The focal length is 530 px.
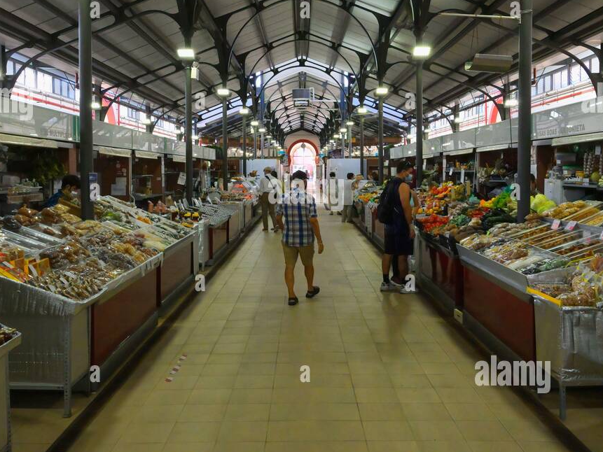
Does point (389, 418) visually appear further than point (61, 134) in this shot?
No

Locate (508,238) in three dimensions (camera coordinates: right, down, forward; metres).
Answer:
(2.18, 0.13, 5.50)

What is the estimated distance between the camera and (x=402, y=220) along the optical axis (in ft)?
23.1

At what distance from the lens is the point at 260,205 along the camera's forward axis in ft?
55.1

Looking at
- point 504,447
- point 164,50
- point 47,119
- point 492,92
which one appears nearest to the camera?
point 504,447

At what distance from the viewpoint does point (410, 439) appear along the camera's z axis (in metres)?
3.22

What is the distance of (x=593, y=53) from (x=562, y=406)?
13.1 meters

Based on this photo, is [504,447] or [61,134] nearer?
[504,447]

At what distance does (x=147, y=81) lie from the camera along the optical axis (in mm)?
19701

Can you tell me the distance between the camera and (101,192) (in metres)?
9.78

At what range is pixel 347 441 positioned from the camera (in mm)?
3177

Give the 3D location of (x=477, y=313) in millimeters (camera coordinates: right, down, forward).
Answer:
(1703, 849, 5061)

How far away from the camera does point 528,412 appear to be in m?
3.60

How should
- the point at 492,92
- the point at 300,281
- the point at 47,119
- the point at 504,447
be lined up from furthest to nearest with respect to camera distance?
the point at 492,92, the point at 300,281, the point at 47,119, the point at 504,447

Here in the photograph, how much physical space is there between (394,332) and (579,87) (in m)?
12.6

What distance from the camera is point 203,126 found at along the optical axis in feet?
121

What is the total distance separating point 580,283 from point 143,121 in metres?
26.7

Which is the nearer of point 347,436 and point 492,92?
point 347,436

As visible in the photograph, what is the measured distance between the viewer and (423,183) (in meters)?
13.2

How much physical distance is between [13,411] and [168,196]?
798cm

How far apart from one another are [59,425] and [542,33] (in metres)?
13.2

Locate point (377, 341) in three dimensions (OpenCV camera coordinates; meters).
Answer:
(0.75, 1.14, 5.18)

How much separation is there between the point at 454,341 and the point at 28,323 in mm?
3748
